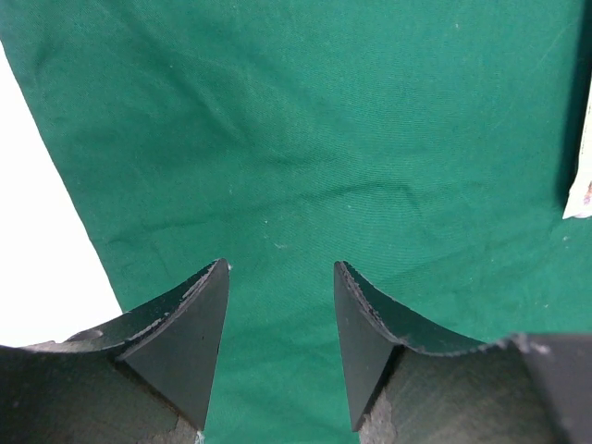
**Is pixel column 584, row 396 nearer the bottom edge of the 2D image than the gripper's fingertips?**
yes

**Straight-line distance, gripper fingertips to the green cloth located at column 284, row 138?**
~10.8 centimetres

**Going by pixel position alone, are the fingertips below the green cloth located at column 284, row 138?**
yes

